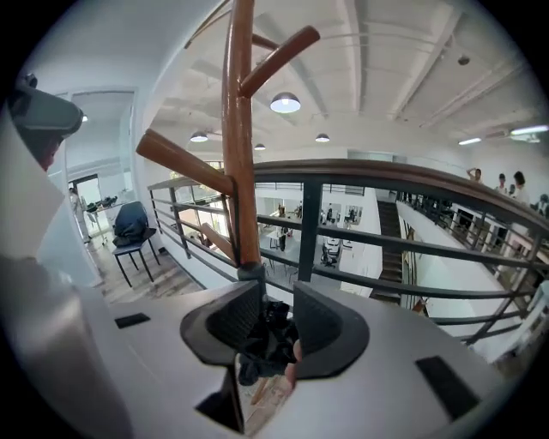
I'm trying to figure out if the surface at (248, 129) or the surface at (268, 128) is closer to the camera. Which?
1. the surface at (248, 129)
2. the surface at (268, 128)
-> 1.
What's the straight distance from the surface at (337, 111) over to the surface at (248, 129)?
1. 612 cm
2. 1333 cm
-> 1.
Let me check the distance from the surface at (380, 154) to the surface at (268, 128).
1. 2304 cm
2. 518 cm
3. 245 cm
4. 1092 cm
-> 2.
